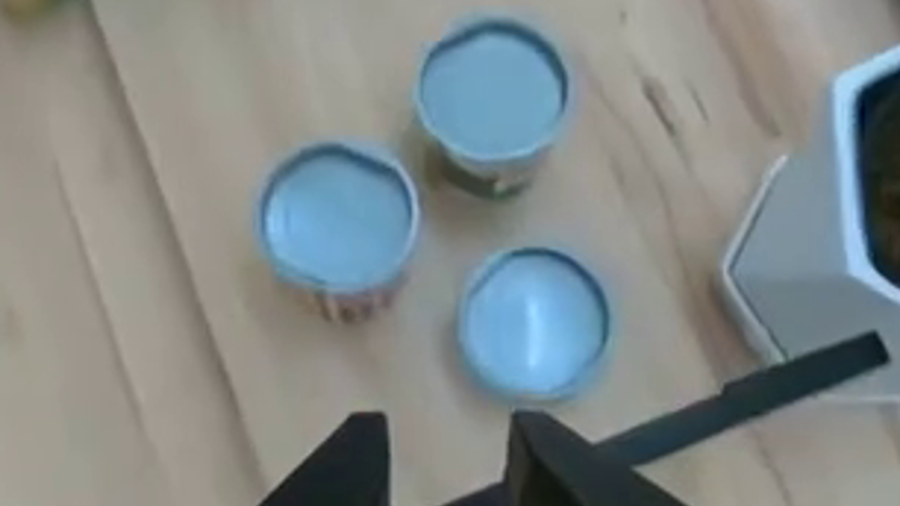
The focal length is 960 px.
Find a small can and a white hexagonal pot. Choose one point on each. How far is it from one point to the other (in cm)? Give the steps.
Small can: at (336, 213), depth ≈ 38.9 cm
White hexagonal pot: at (807, 289), depth ≈ 37.2 cm
Offset across the image ≈ 18.7 cm
Depth offset = 38.9 - 37.2 = 1.7 cm
Total distance = √(offset across the image² + depth offset²) = √(18.7² + 1.7²) = 18.8 cm
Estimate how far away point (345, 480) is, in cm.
8.6
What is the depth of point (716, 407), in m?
0.281
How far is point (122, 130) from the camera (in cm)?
50.1
